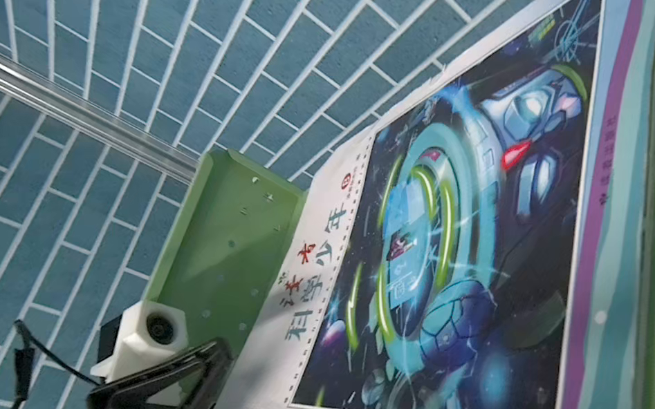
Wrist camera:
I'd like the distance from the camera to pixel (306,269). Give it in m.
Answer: 0.308 meters
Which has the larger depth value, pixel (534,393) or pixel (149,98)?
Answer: Pixel (149,98)
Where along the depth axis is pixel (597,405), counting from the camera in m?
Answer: 0.101 meters
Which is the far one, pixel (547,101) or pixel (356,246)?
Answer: Pixel (356,246)
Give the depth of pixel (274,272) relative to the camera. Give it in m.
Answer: 0.448 meters
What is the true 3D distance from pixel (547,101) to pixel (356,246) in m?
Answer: 0.126 meters
